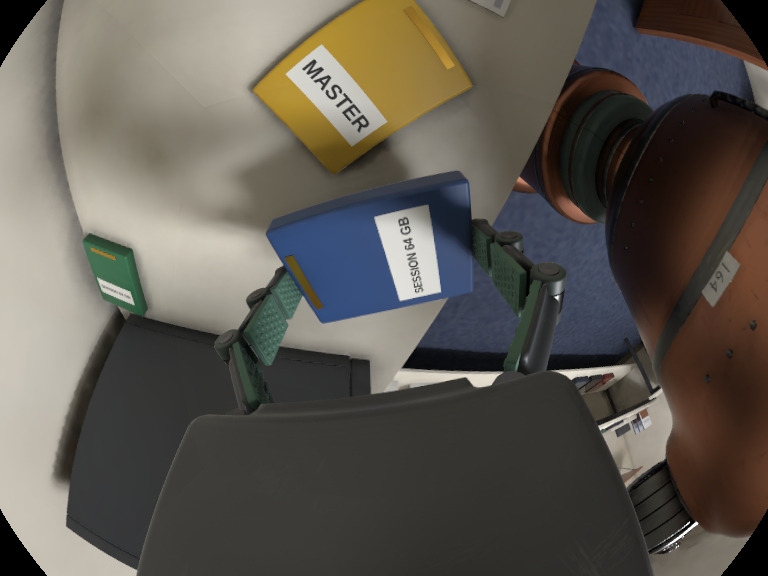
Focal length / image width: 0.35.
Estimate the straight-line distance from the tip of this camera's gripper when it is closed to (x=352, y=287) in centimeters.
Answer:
2.6

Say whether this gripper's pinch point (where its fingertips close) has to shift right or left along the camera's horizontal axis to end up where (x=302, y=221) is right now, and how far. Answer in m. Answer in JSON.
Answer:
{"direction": "left", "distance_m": 0.043}

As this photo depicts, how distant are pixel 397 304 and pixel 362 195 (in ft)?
0.276

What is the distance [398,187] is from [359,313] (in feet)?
0.321

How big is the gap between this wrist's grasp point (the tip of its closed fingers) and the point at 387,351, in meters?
0.239

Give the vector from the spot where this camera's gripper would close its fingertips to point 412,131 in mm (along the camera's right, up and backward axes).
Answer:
(23, 101, -6)

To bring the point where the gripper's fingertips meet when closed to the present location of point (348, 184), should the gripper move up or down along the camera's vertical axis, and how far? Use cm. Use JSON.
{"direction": "up", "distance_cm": 6.8}

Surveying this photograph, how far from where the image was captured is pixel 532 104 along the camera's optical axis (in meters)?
0.154

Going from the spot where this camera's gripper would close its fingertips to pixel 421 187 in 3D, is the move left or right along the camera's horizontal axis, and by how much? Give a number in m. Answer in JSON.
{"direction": "right", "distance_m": 0.022}

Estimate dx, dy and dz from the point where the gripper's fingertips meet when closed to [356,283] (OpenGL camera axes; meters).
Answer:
(-0.016, -0.013, -0.006)

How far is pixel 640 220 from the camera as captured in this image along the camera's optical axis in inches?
7.76

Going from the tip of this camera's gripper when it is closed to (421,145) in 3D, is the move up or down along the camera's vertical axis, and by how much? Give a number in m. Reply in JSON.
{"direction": "up", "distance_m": 0.093}

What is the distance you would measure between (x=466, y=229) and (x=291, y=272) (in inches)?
4.41

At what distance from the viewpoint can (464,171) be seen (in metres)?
0.200

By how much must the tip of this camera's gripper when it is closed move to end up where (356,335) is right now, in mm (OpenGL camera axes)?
(-34, -79, -180)

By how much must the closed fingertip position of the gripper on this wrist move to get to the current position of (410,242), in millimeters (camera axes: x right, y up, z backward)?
(18, 10, 15)

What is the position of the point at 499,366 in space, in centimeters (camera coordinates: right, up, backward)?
(95.6, -65.0, -200.7)

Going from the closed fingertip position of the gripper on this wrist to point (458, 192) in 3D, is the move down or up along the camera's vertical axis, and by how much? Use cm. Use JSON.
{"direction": "up", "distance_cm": 3.5}

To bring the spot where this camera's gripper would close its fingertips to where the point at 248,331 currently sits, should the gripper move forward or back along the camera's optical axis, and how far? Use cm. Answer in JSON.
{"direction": "back", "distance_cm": 5.4}

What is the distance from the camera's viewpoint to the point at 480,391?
0.145 feet
